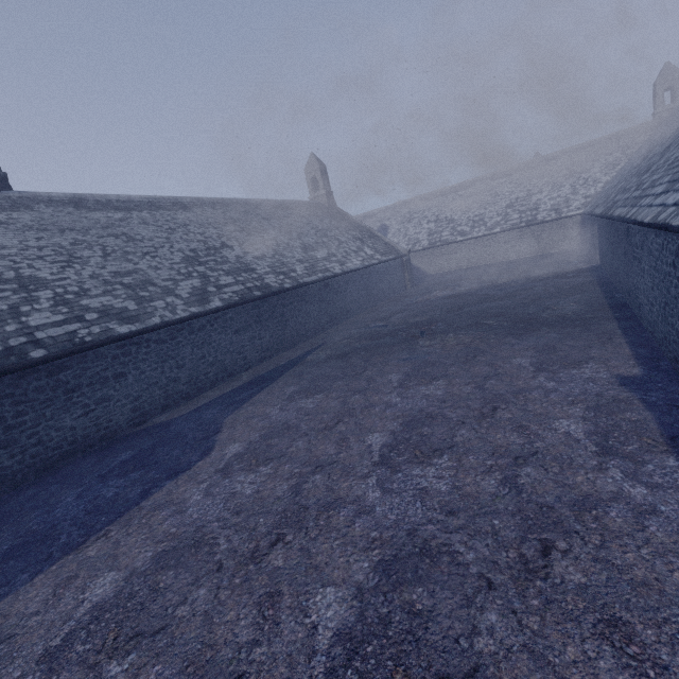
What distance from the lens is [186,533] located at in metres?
5.32

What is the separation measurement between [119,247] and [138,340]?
5370 mm

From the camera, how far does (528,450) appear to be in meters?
5.36

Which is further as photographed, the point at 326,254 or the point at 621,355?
the point at 326,254

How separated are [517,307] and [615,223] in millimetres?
4377

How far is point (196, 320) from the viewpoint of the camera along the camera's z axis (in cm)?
1262

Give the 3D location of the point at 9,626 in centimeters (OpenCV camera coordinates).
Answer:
(-425, 369, 436)

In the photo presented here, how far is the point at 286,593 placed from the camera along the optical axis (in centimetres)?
391

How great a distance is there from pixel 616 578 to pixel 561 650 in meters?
0.97

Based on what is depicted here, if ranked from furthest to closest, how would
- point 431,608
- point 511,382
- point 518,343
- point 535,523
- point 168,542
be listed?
1. point 518,343
2. point 511,382
3. point 168,542
4. point 535,523
5. point 431,608

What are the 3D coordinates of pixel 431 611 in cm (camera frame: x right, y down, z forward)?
(91, 269, 336)

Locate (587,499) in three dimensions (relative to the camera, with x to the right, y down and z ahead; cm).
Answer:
(308, 198, 422)

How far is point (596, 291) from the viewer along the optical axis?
13.9 m

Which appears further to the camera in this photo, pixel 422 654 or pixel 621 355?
pixel 621 355

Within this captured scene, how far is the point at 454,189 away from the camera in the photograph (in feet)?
128

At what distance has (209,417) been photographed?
32.9 ft

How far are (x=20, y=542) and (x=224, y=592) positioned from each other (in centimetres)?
479

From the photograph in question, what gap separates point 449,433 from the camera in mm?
6332

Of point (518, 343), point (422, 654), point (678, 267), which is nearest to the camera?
point (422, 654)

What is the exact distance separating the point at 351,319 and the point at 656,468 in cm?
1683

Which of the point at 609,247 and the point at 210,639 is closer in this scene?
the point at 210,639

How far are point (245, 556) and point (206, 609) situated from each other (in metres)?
0.73

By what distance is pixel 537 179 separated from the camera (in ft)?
109
